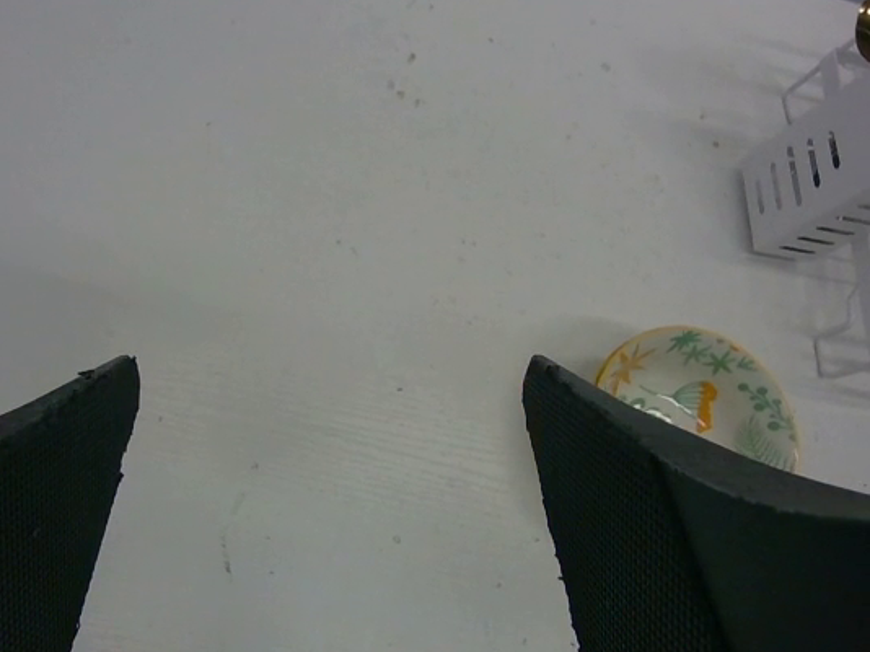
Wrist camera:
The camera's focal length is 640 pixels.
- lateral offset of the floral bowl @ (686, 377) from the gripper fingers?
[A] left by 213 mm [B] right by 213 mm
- B
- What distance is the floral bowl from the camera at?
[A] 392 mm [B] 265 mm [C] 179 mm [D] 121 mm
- A
